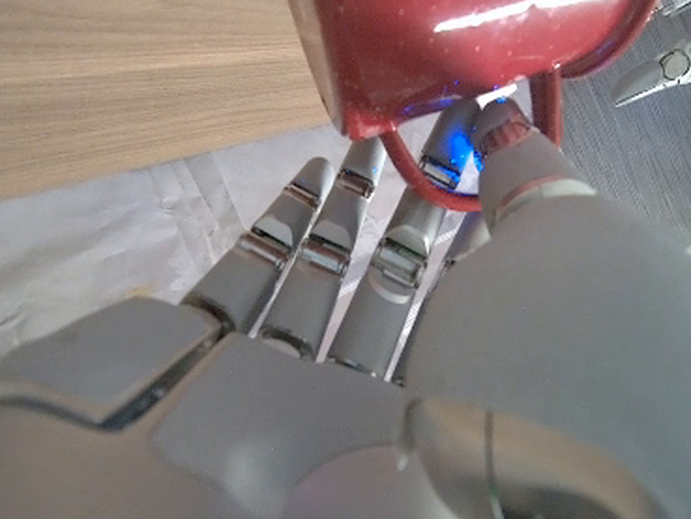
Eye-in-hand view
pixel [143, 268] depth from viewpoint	416 millimetres.
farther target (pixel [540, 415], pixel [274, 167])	Pixel [274, 167].
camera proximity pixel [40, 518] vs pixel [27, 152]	Pixel [40, 518].
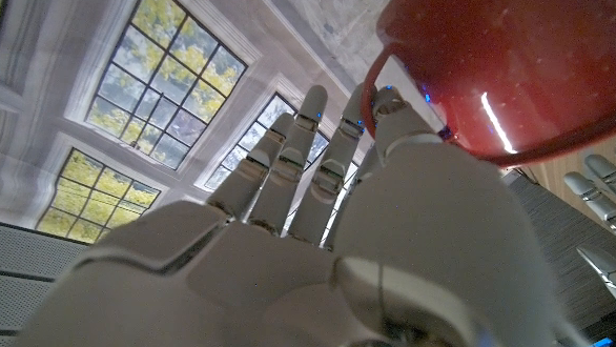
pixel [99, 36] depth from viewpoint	356 millimetres.
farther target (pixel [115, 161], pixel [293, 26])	Pixel [115, 161].
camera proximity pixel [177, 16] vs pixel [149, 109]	Pixel [177, 16].
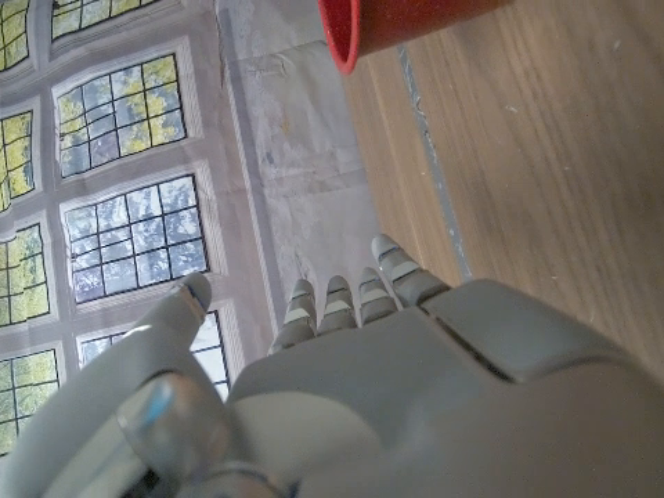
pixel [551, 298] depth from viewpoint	174 millimetres.
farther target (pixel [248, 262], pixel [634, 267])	Pixel [248, 262].
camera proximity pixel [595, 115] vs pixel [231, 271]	Pixel [595, 115].
